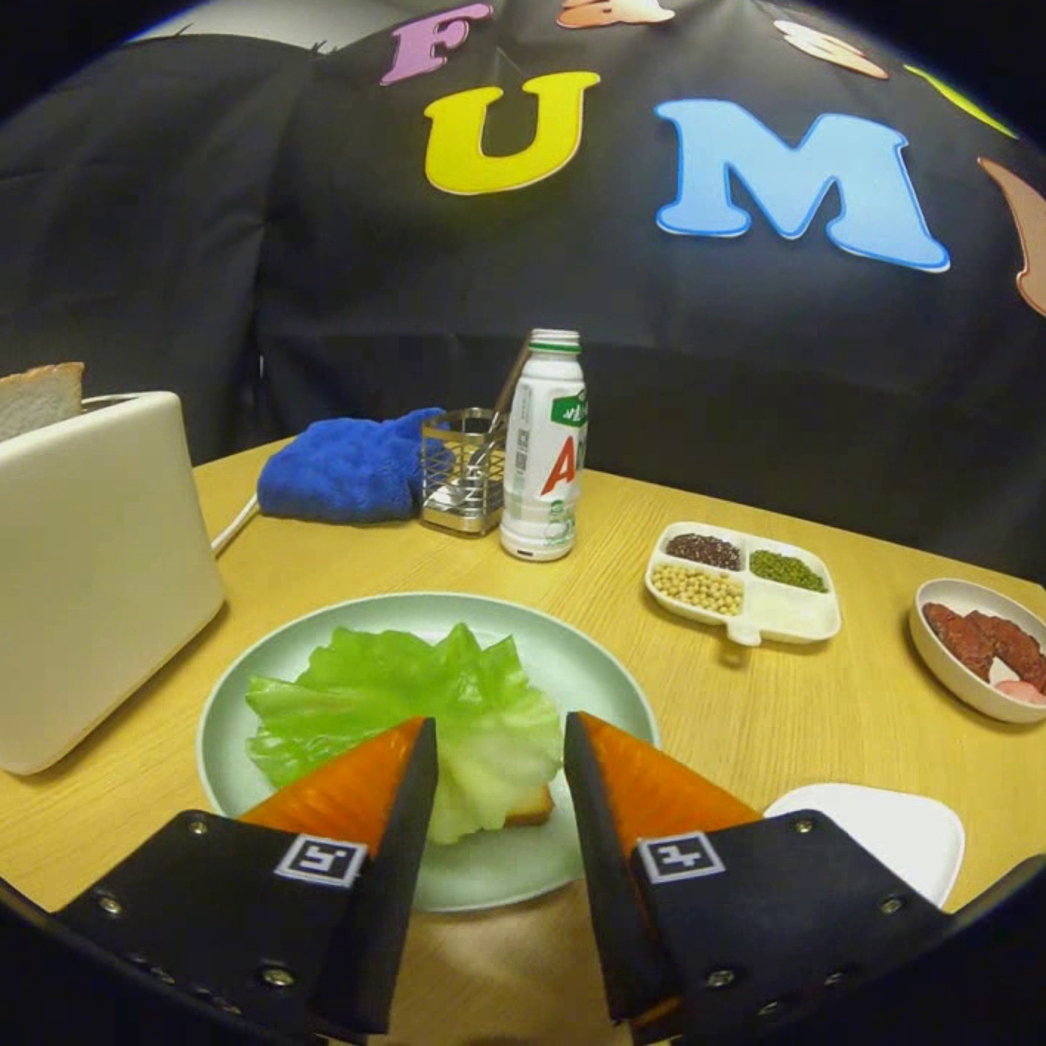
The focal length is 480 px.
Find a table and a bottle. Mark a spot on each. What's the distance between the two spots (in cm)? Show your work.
Table: pixel (316, 573), depth ≈ 36.2 cm
Bottle: pixel (542, 448), depth ≈ 35.6 cm
Gap across the image ≈ 20.9 cm
Depth gap = 36.2 − 35.6 = 0.6 cm
Straight-line distance = √(gap across the image² + depth gap²) = √(20.9² + 0.6²) = 20.9 cm
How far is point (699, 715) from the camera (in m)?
0.242
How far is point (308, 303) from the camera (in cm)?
77.3
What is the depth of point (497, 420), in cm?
45.1
